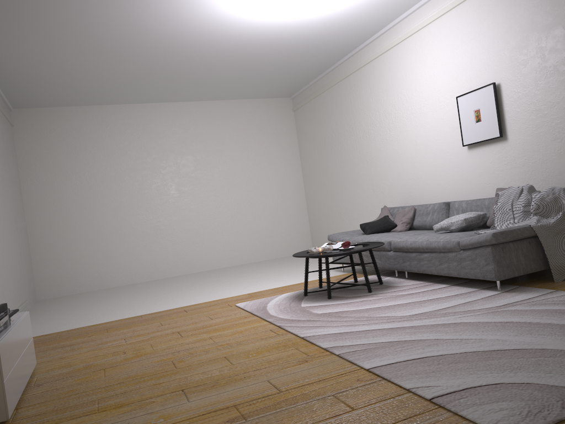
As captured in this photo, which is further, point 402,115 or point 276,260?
point 276,260

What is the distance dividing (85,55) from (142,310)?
10.8 feet

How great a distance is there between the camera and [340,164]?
8511mm

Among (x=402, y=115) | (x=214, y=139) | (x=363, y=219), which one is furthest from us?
(x=214, y=139)

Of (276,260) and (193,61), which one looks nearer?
(193,61)

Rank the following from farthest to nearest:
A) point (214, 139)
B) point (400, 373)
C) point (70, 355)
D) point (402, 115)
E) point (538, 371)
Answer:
point (214, 139) > point (402, 115) > point (70, 355) > point (400, 373) > point (538, 371)

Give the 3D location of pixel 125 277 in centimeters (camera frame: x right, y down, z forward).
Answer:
(-313, 115, 867)

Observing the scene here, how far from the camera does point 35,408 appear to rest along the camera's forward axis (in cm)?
271

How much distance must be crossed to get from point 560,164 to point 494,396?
3220 millimetres

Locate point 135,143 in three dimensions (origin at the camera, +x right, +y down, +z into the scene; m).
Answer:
(-3.01, -1.25, 8.84)

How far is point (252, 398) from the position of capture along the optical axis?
7.87 feet

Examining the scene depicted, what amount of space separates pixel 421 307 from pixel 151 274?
20.6 feet

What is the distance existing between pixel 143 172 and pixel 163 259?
1.62 m

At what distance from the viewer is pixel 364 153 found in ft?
25.3

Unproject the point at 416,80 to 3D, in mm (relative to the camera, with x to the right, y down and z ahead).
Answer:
(1474, -1705, 6308)

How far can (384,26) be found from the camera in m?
6.68

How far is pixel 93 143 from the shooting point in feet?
28.1

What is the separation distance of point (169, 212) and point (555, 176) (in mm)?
6554

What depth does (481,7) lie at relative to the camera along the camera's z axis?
5.16 m

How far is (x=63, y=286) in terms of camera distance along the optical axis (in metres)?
8.29

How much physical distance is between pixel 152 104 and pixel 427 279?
6286 mm

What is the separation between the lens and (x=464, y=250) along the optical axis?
4.20m

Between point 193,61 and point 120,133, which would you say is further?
point 120,133
